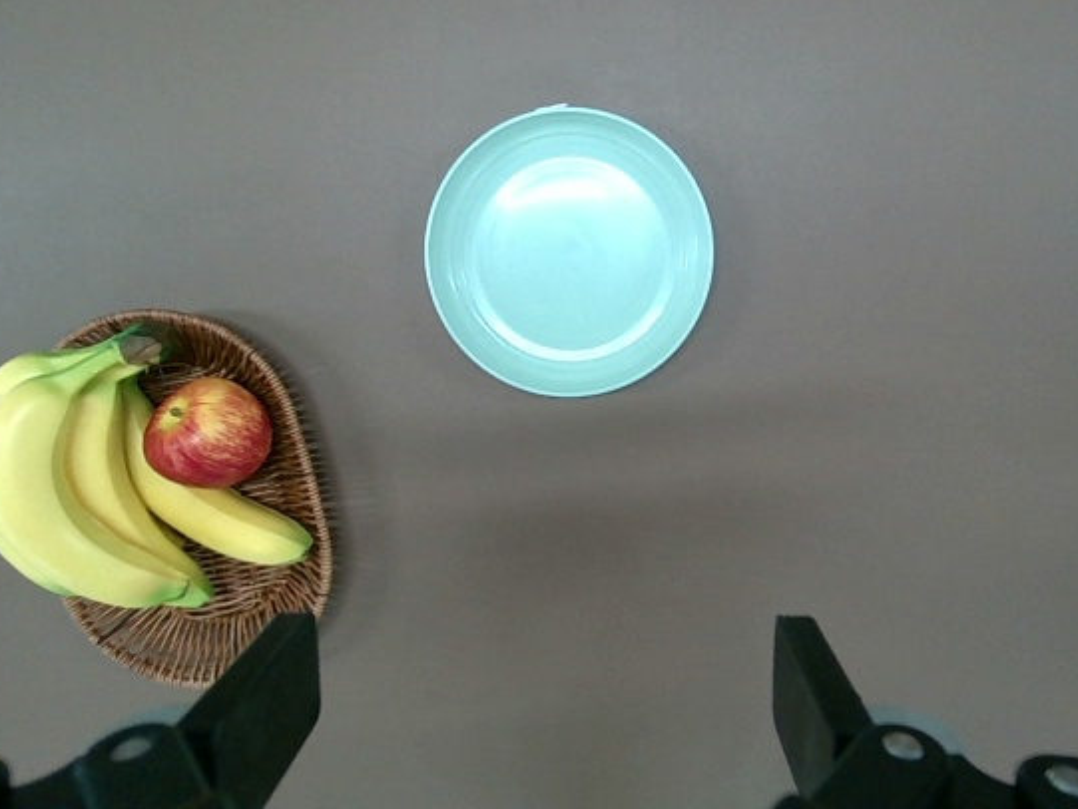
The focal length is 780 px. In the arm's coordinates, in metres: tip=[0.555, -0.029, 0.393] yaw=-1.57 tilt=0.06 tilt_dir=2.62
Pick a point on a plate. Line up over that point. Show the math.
Plate: pixel (566, 240)
Where the gripper would land: (600, 350)
Gap right in the picture ≈ -0.022 m
Gap up in the picture ≈ 0.078 m
Picture right, in the arm's axes = (cos(yaw), sin(yaw)) = (cos(-1.57), sin(-1.57)) = (0.001, -1.000)
Picture up, in the arm's axes = (-sin(yaw), cos(yaw)) = (1.000, 0.001)
Move = gap right × picture right + gap up × picture up = -0.022 × (0.001, -1.000) + 0.078 × (1.000, 0.001) = (0.078, 0.022) m
New position = tip + move = (0.555, -0.029) + (0.078, 0.022) = (0.633, -0.007) m
Length of the move = √(0.078² + 0.022²) = 0.081 m
Lined up before moving (within 0.02 m)? 0.081 ≥ 0.02, so no
